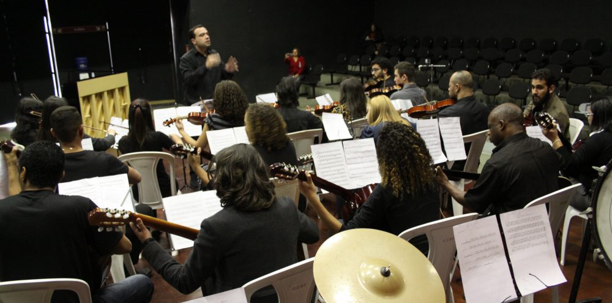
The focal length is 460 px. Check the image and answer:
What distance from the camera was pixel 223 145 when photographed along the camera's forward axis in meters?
3.74

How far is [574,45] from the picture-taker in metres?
8.44

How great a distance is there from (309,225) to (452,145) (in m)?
2.13

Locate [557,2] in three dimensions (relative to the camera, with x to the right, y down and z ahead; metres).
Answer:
(5.07, -3.01, 9.29)

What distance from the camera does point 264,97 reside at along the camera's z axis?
5781 millimetres

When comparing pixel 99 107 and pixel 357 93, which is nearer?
pixel 357 93

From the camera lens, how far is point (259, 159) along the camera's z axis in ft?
6.63

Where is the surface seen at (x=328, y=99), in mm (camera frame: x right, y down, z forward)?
(265, -601, 5320)

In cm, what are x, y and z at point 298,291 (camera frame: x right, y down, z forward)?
(-3, 56, 185)

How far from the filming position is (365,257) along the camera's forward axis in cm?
158

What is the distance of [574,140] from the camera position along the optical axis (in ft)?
13.5

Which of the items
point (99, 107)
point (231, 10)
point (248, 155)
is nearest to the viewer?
point (248, 155)

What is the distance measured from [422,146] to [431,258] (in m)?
0.57

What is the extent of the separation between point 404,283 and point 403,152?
3.02 feet

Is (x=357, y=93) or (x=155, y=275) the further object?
(x=357, y=93)

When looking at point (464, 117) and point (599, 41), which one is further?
point (599, 41)

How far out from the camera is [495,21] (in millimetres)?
10336

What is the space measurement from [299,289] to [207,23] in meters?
9.63

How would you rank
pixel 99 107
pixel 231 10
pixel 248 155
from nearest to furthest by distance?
pixel 248 155, pixel 99 107, pixel 231 10

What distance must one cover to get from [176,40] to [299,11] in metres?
3.19

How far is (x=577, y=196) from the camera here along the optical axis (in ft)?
11.0

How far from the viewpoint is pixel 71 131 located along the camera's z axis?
113 inches

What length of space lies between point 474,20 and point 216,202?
10000 millimetres
